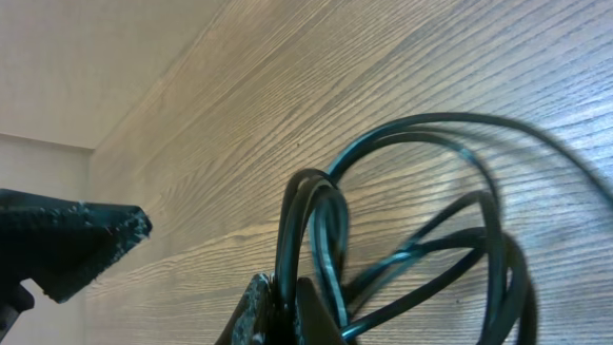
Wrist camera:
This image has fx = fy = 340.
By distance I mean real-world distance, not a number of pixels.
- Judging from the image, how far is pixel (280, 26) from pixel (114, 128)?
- 63.8 cm
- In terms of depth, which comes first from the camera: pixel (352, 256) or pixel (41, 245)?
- Pixel (41, 245)
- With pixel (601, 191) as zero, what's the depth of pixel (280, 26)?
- 23.0 cm
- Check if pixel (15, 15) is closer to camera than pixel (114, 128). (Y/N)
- Y
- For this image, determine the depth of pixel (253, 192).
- 45.1 cm
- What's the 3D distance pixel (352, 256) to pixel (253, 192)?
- 17.1 cm
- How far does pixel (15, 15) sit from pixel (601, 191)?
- 73.6 cm
